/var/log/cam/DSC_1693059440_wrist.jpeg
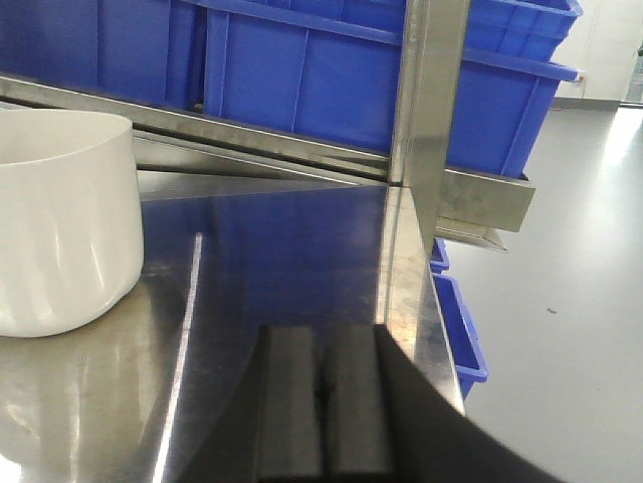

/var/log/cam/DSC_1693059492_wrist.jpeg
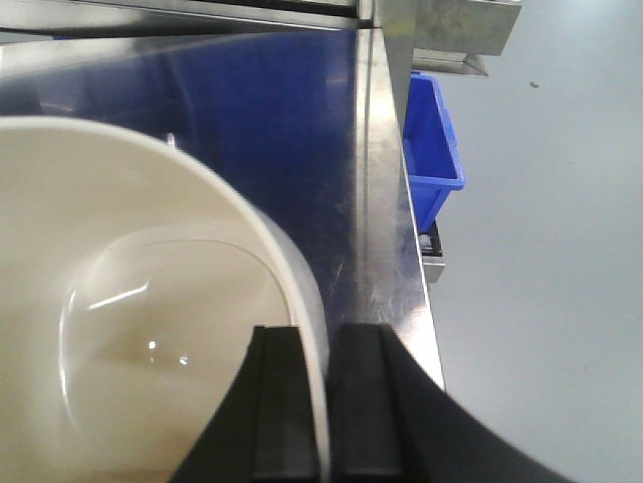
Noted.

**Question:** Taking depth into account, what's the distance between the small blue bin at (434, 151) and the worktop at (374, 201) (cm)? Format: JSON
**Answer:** {"result_cm": 84.5}

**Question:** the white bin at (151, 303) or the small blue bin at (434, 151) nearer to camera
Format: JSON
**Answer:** {"result": "white bin"}

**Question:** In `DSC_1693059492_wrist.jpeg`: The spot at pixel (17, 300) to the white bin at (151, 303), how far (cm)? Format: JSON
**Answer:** {"result_cm": 4.1}

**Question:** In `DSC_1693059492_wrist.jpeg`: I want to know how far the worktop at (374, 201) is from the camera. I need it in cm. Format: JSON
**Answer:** {"result_cm": 37.9}

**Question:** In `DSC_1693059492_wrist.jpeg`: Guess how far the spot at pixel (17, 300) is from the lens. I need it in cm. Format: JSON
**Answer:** {"result_cm": 16.2}

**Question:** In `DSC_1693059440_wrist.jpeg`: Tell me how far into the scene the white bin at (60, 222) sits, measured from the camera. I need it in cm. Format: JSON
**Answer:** {"result_cm": 29.1}

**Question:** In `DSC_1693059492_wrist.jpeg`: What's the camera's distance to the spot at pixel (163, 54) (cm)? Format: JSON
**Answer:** {"result_cm": 51.8}

